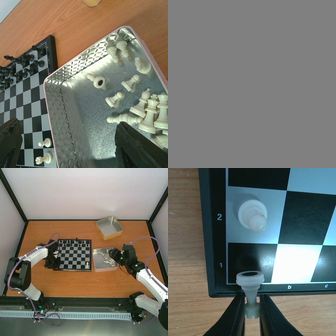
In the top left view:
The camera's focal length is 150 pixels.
[request] if the hand moves 79 mm straight ahead, does it still fall short of the tin at (71, 110)
True or false?
[reply] True.
[request] State the lateral offset of the tin at (71, 110) with respect to the gripper tips. [mm]
[reply] right 4
